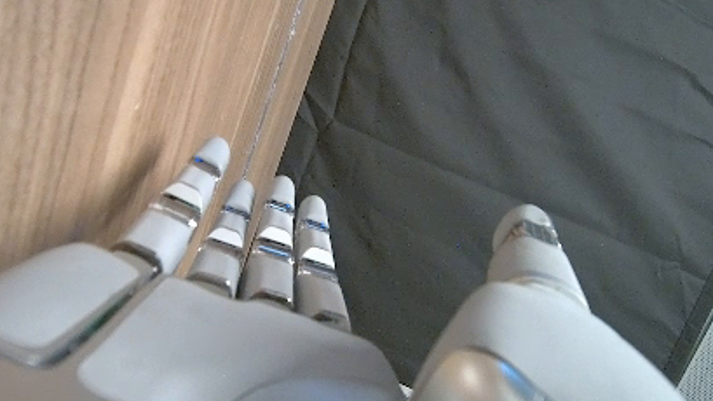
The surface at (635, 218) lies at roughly 73 cm from the camera.
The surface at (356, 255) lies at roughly 69 cm from the camera.
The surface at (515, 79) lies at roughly 68 cm from the camera.
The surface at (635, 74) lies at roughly 71 cm from the camera.
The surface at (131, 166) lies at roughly 16 cm from the camera.
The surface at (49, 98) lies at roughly 10 cm from the camera.
